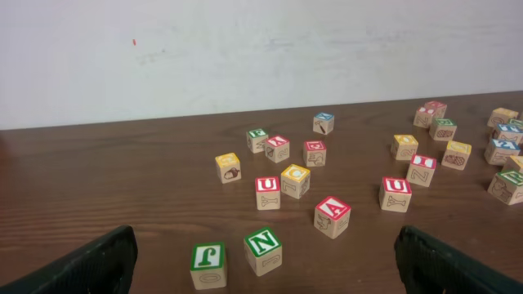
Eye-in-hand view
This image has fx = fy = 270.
[request] Shifting my gaze from the yellow-faced cube at pixel (404, 148) to the green-bordered airplane cube at pixel (505, 189) in this shot, do my eyes move right or left? Format: JSON
[reply] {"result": "right"}
[request] If a pointer moved straight across the picture from right to left, would it pass the green-faced cube at pixel (262, 244) before the yellow-faced cube at pixel (404, 148)? Format: JSON
[reply] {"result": "no"}
[request] To get the yellow-faced cube at pixel (404, 148) sharp after focusing on the green-faced cube at pixel (262, 244), would the focus have to move farther out? Format: JSON
[reply] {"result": "yes"}
[request] If the green-bordered airplane cube at pixel (505, 189) were pushed sideways until it fit snugly against the green-faced cube at pixel (262, 244), which way would it travel in the photo, left or right? Format: JSON
[reply] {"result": "left"}
[request] If you index the photo as a matrix with rows counted from the top, does the green-faced cube at pixel (262, 244) sit in a later row than the red-lettered cube at pixel (395, 191)? Format: JSON
[reply] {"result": "yes"}
[request] Towing the green-faced cube at pixel (262, 244) and the yellow-faced cube at pixel (404, 148) away from the lens together, is the yellow-faced cube at pixel (404, 148) the trailing one? Format: JSON
[reply] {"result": "no"}
